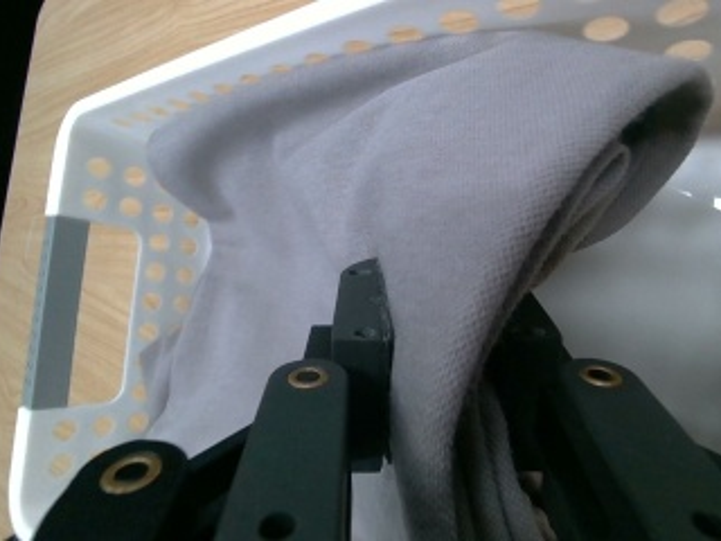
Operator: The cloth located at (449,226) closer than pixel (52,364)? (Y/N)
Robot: Y
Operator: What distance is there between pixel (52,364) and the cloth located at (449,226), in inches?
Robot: 7.7 in
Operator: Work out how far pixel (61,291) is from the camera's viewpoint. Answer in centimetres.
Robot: 20.6 cm
